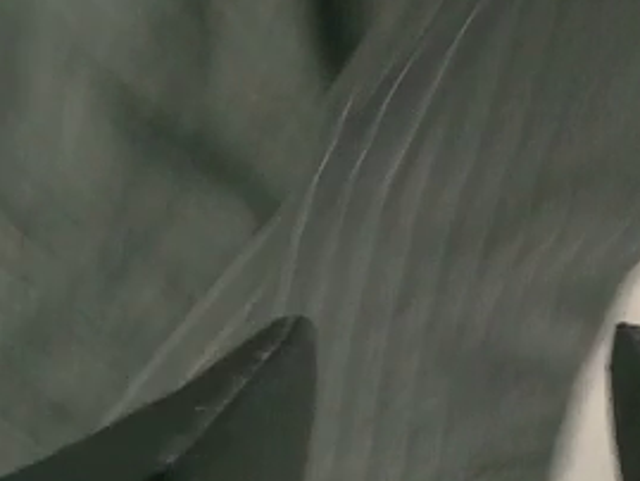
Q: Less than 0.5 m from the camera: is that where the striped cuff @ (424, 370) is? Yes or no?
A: Yes.
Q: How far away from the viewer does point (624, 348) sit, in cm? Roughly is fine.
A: 13 cm.
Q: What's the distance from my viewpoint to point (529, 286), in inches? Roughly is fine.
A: 12 in.
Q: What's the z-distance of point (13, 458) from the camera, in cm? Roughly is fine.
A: 34 cm.
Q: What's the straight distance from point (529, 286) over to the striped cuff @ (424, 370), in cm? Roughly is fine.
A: 5 cm.
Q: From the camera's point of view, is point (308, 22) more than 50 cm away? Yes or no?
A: No.
